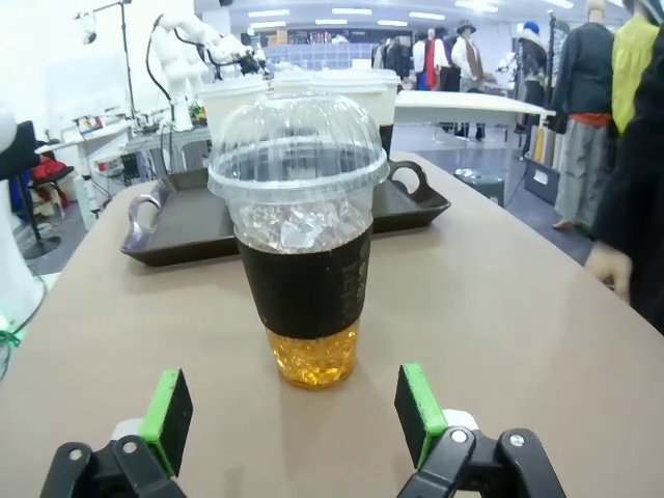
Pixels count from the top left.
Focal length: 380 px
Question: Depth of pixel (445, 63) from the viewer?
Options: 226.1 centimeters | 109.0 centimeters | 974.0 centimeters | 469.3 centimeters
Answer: 469.3 centimeters

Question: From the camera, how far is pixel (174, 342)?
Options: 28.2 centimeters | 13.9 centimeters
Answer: 28.2 centimeters

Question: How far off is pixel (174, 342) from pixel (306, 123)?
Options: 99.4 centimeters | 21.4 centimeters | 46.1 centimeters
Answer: 21.4 centimeters

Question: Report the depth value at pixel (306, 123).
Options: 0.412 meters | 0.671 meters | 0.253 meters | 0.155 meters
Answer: 0.155 meters

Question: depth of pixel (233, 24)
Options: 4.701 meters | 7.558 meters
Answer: 4.701 meters

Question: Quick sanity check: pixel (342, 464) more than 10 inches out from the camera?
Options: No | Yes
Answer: No

